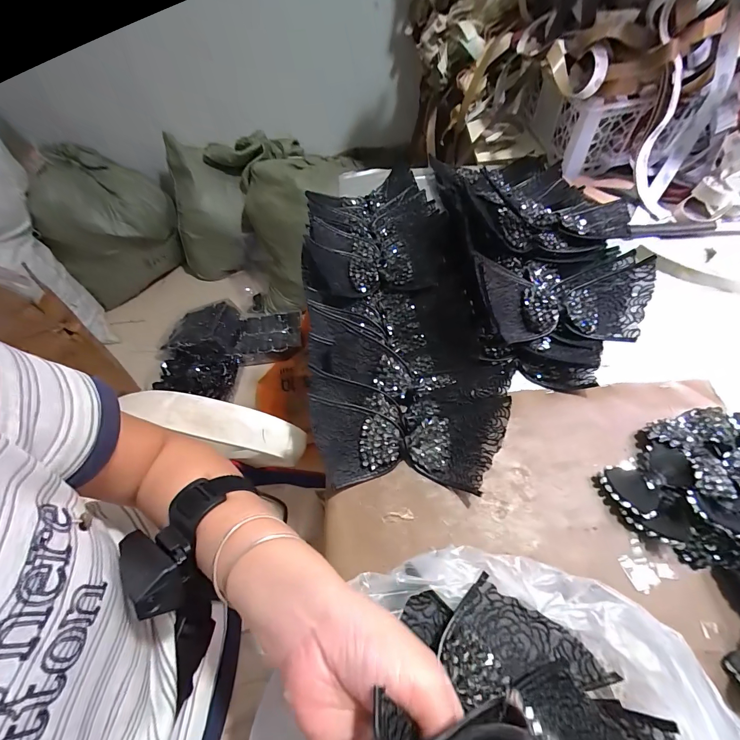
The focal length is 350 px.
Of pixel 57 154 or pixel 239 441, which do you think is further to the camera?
pixel 57 154

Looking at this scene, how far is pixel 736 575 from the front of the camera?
0.31 meters

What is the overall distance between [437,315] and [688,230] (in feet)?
1.53

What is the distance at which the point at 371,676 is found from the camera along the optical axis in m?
0.17

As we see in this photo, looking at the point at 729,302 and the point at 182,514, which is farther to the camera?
the point at 729,302

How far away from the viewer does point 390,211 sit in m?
0.60

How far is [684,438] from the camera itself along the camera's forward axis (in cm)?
36.5

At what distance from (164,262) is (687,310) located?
1696 mm

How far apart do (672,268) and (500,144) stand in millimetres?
431

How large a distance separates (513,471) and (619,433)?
0.14 m

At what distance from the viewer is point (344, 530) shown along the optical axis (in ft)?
1.17

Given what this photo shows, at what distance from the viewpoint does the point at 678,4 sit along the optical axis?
1.571 feet

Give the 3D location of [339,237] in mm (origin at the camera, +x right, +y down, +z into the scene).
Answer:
(-46, -197, 524)

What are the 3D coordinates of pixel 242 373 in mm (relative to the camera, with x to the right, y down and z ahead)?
(-477, 11, 1318)

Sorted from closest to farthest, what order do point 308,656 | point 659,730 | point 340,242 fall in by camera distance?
point 308,656 → point 659,730 → point 340,242

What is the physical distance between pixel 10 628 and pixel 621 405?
1.793 ft

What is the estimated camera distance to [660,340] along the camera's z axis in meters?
0.47

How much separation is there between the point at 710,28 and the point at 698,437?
602mm

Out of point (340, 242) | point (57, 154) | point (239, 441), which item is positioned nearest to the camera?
point (239, 441)

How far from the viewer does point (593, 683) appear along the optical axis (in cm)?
25.7

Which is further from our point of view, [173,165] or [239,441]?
[173,165]

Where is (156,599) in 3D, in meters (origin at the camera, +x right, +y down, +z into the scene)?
(-0.142, 0.153, 0.235)

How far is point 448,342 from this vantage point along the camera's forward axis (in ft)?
1.39
